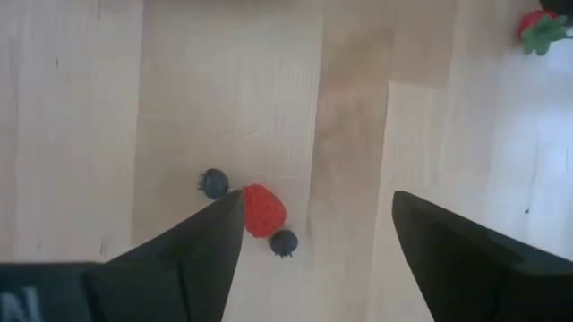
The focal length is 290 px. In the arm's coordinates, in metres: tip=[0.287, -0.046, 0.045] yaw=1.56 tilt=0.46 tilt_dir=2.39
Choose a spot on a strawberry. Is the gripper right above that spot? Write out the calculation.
Strawberry: at (264, 212)
Going straight down, the gripper lands at: (277, 194)
Offset right in the image ≈ -0.008 m
Offset up in the image ≈ -0.008 m
Image right, in the arm's axes = (cos(yaw), sin(yaw)) = (cos(1.56), sin(1.56)) = (0.011, 1.000)
Image up, in the arm's axes = (-sin(yaw), cos(yaw)) = (-1.000, 0.011)
Move = offset right * image right + offset up * image up = -0.008 * (0.011, 1.000) + (-0.008) * (-1.000, 0.011) = (0.008, -0.008) m
Target = tip + move = (0.287, -0.046) + (0.008, -0.008) = (0.295, -0.054) m
Distance to move = sqrt(0.008^2 + (-0.008)^2) = 0.011 m
Lined up (within 0.02 m)? 0.011 < 0.02, so yes
